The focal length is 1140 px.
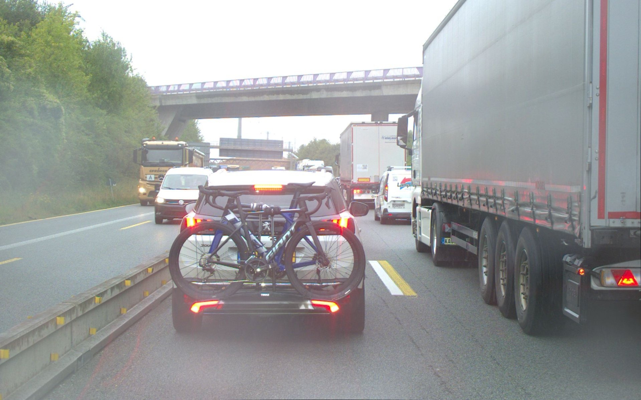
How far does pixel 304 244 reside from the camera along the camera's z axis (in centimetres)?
953

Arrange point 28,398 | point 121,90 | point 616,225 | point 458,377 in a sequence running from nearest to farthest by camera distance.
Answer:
point 28,398 → point 616,225 → point 458,377 → point 121,90

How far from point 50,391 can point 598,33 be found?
4.31 metres

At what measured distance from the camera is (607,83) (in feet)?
25.9

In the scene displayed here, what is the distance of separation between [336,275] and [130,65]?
72074mm

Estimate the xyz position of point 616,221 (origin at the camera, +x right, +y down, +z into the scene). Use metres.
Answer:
(2.04, 0.17, 7.85)

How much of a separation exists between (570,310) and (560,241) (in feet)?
1.58

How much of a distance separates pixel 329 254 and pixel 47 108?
4525 centimetres

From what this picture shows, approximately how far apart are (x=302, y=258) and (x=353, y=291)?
69cm

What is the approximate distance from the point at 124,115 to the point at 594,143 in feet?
221

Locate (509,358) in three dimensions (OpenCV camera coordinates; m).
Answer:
(1.65, 1.40, 9.90)

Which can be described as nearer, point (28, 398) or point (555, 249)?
point (28, 398)

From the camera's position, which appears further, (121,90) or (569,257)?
(121,90)

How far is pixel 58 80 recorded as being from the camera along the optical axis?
6538 cm

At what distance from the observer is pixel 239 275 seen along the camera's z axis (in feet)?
33.2

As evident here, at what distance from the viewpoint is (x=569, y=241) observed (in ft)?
26.1

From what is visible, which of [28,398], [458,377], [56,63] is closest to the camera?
[28,398]

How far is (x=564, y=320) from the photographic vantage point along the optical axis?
8.03 metres

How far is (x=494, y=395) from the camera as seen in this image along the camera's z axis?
8113mm

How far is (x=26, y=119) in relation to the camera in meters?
48.7

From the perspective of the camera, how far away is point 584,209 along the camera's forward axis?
8206 mm

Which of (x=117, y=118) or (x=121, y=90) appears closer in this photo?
(x=117, y=118)

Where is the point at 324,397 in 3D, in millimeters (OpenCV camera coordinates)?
(47, 1479, 8456)
